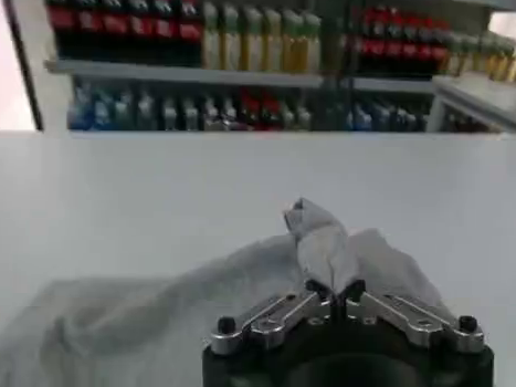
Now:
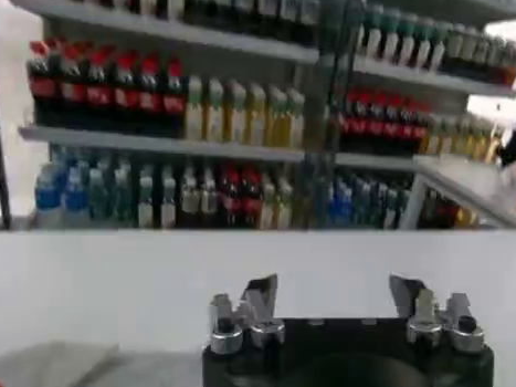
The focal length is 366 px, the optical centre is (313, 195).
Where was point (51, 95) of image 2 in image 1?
[70, 25]
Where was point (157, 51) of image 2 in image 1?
out of view
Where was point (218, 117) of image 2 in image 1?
[234, 43]
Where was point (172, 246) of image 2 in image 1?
[212, 142]
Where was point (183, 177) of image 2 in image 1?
[205, 107]
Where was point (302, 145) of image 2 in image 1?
[319, 70]
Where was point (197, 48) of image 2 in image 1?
out of view
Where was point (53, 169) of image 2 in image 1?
[80, 104]
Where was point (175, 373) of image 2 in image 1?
[233, 226]
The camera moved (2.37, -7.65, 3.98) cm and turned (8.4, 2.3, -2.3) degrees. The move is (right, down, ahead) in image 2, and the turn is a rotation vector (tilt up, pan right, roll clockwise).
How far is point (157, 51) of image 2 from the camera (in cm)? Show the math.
Same point in image 1: out of view, so can't triangulate
Depth ~ 137.0 cm
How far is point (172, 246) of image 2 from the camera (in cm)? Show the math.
Same point in image 1: (212, 142)
Lens distortion: small
With the camera's turn undone = (212, 142) rotated by (-8.4, -2.3, 2.3) degrees = (198, 191)
Shift in y = 191 - 246 = -55 px
Pixels from centre = 191 - 195 = -4 px
Depth = (focal length * move down - pixels from centre * move ahead) / shift = (366 * (-7.65) - (-4) * 3.98) / (-55) = (-2799.9 - (-15.92)) / (-55) = -2783.98 / (-55) = 50.6 cm
